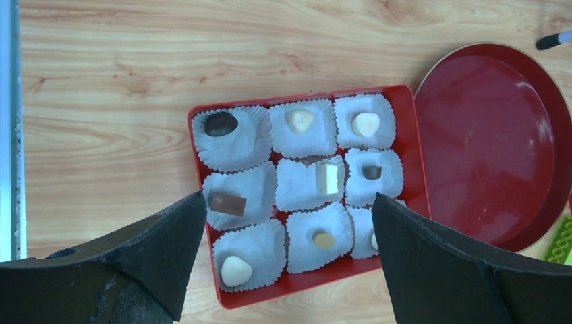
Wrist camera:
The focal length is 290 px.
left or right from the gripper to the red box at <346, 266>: right
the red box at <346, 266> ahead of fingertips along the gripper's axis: 0.041m
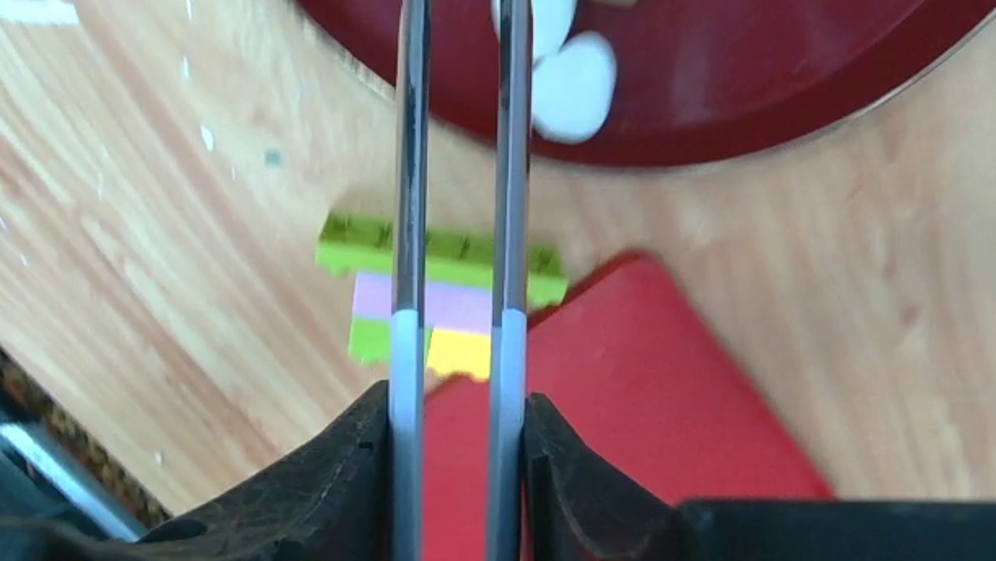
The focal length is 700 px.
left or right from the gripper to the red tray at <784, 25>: right
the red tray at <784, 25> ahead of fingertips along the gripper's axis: 0.164m
